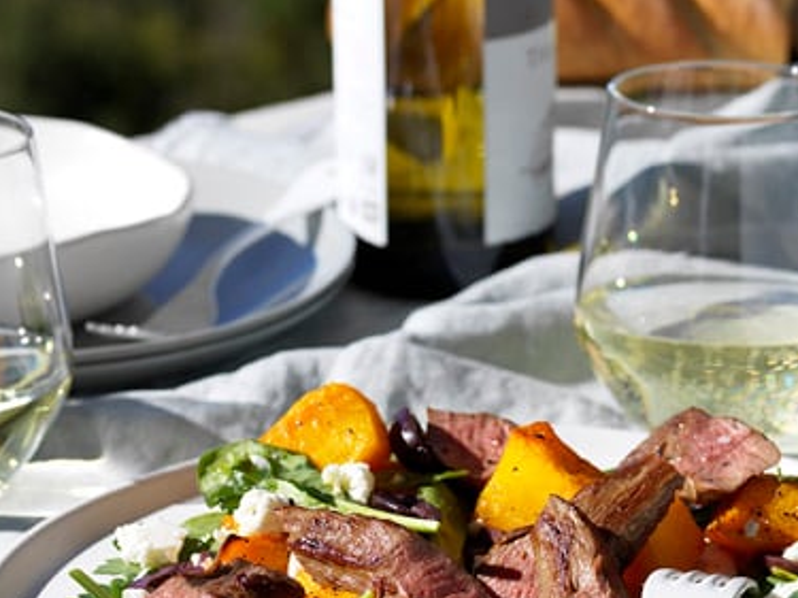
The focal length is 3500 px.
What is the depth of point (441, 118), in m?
1.237
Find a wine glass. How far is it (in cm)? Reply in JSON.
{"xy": [724, 245], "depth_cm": 102.2}
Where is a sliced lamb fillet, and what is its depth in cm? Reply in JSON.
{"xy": [392, 569], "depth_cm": 86.5}
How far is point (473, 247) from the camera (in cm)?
123.5
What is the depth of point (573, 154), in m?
1.398
